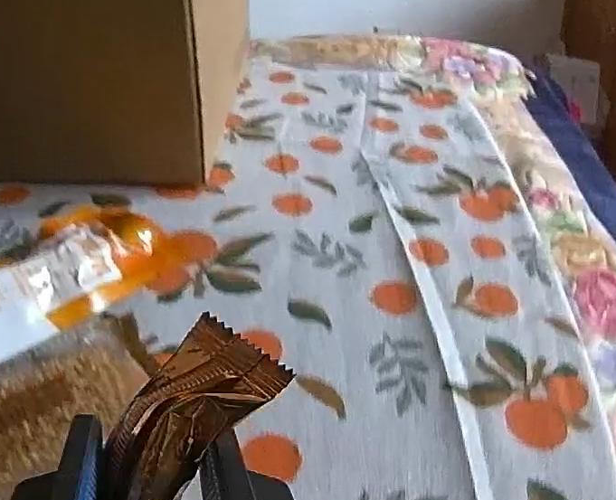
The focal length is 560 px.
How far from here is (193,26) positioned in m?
0.236

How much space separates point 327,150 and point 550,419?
0.203 m

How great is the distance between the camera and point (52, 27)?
9.05 inches

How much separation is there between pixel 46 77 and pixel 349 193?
168mm

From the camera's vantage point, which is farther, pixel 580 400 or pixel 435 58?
pixel 435 58

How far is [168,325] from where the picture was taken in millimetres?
215

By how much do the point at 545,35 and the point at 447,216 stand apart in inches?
82.36

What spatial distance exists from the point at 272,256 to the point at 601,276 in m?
0.594

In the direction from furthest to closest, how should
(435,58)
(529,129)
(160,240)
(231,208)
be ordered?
(435,58) > (529,129) > (231,208) > (160,240)

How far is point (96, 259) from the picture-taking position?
0.214 metres

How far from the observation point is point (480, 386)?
0.667 feet

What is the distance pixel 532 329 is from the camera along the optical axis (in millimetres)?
229

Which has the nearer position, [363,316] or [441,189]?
[363,316]

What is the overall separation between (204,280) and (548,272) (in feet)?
0.549

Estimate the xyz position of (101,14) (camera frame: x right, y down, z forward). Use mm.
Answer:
(-88, -111, 227)

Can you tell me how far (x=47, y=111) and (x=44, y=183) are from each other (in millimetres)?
49

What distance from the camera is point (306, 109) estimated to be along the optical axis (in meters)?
0.376

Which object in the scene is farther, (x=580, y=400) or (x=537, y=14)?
(x=537, y=14)

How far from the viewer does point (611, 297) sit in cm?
64.6

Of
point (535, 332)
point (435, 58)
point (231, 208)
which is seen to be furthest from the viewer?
point (435, 58)

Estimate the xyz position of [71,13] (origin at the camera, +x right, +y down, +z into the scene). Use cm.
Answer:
(-10.3, -11.3, 22.6)

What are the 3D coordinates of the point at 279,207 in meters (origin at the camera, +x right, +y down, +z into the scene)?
(-0.014, -0.021, 0.283)

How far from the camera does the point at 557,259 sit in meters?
0.703
